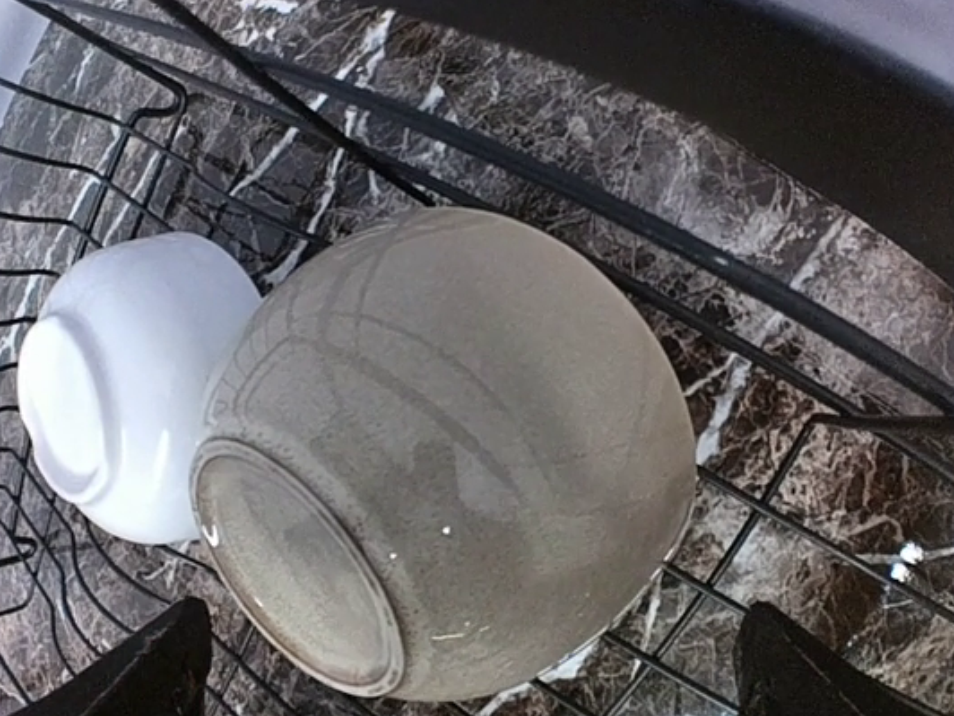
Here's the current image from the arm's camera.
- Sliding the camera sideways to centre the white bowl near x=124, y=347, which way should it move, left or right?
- left
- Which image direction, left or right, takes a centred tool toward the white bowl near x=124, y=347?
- left
